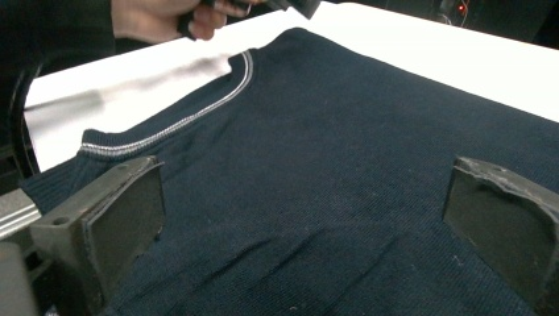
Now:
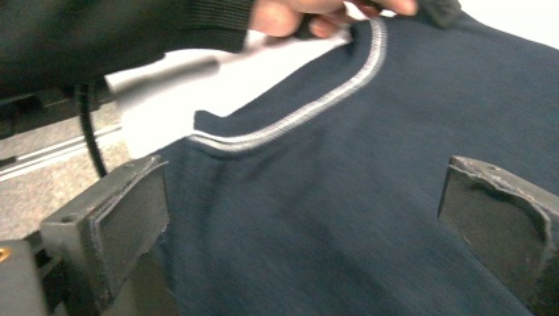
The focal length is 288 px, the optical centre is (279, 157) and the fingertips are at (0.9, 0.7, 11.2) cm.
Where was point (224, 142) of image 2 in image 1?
[107, 150]
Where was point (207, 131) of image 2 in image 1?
[94, 143]
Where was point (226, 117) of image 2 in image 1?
[110, 133]
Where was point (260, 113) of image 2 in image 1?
[143, 128]
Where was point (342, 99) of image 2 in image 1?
[211, 111]
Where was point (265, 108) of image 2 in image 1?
[148, 125]
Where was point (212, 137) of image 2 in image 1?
[98, 147]
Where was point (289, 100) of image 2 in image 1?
[170, 117]
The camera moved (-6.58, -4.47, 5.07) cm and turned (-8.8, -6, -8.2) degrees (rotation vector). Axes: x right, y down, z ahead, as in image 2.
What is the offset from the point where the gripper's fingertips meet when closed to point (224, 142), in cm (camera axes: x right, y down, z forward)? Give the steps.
In image 1: (107, 150)
Lens distortion: small
Without the rotation = (107, 150) rotated by (8.8, 6, 8.2) degrees = (148, 85)
Parallax in x = 148 - 224 = -76 px
Pixels from centre = 148 - 279 = -131 px
Depth = (focal length * move right - pixels from centre * move ahead) / parallax = (288 * (-6.58) - (-131) * 5.07) / (-76) = (-1895.04 - (-664.17)) / (-76) = -1230.87 / (-76) = 16.2 cm
Right of the camera = (x - centre x) * depth / focal length = (224 - 279) * 16.2 / 288 = -3.1 cm
Down from the camera = (y - centre y) * depth / focal length = (142 - 157) * 16.2 / 288 = -0.8 cm
From the fingertips = (right, down, depth) - fingertips = (-3.1, -0.8, 16.2) - (0.9, 0.7, 11.2) = (-4.0, -1.5, 5.0) cm
If I closed now, would that point be between the fingertips? no
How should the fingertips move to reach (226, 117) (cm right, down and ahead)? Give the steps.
In image 1: (110, 133)
Lens distortion: small
Without the rotation = (110, 133) rotated by (8.8, 6, 8.2) degrees = (152, 69)
Parallax in x = 152 - 226 = -74 px
Pixels from centre = 152 - 279 = -127 px
Depth = (focal length * move right - pixels from centre * move ahead) / parallax = (288 * (-6.58) - (-127) * 5.07) / (-74) = (-1895.04 - (-643.89)) / (-74) = -1251.15 / (-74) = 16.9 cm
Right of the camera = (x - centre x) * depth / focal length = (226 - 279) * 16.9 / 288 = -3.1 cm
Down from the camera = (y - centre y) * depth / focal length = (117 - 157) * 16.9 / 288 = -2.3 cm
From the fingertips = (right, down, depth) - fingertips = (-3.1, -2.3, 16.9) - (0.9, 0.7, 11.2) = (-4.0, -3.0, 5.7) cm
If I closed now, would that point be between the fingertips? no
